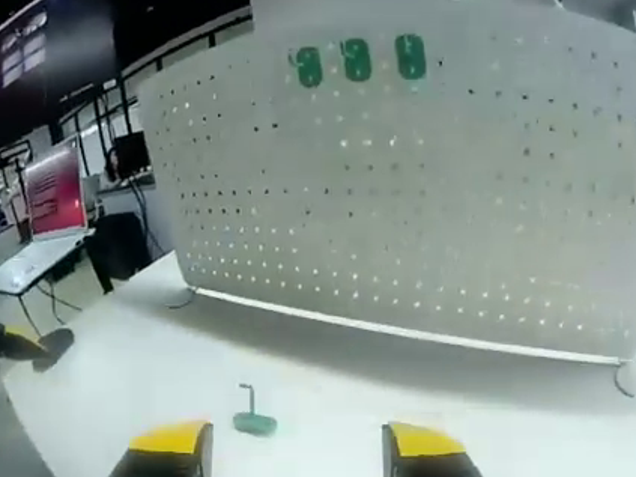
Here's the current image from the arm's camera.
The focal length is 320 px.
Q: For this image, is the spot at (x=496, y=358) less than 20 centimeters away from the camera?
A: No.
Q: For this image, is the spot at (x=397, y=382) less than 10 centimeters away from the camera?
A: No.
Q: For this image, is the spot at (x=35, y=136) less than 200 centimeters away from the camera?
A: No.
Q: For this image, is the spot at (x=254, y=256) less than 90 centimeters away from the camera?
A: Yes.
Q: For this image, is the spot at (x=340, y=431) less than 10 centimeters away from the camera?
A: No.
Q: For this image, is the spot at (x=137, y=414) less than 10 centimeters away from the camera?
A: No.
Q: distance from camera to the spot at (x=166, y=331) (cm)? No need to be exact.
A: 43 centimeters.
